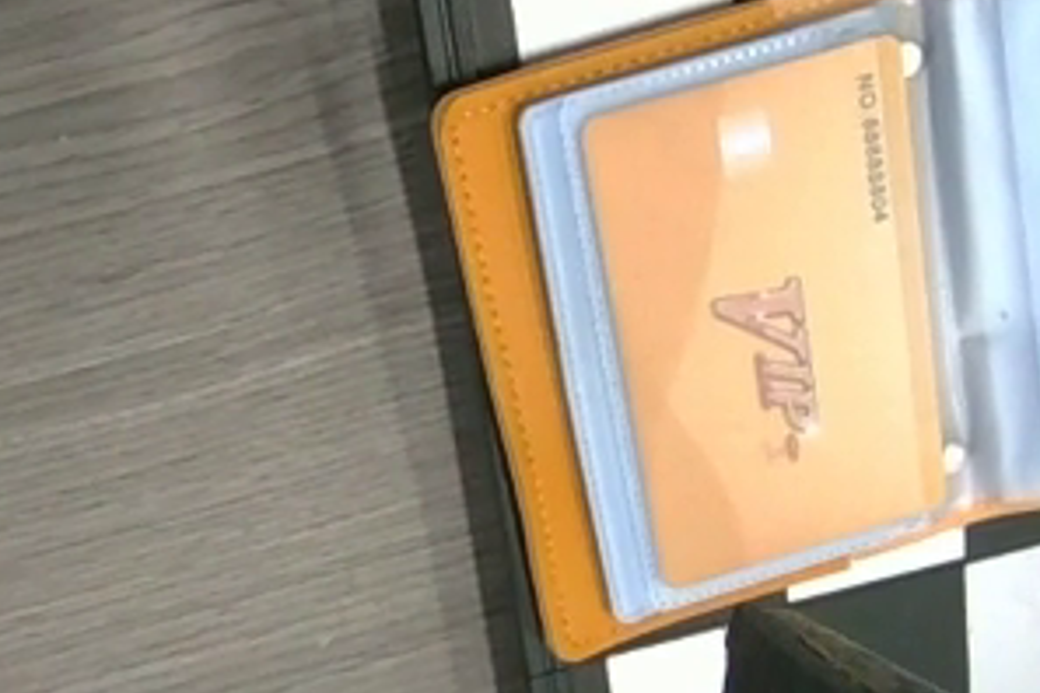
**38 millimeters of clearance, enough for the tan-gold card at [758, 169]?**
no

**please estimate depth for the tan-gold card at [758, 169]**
I'd say 0.244 meters.

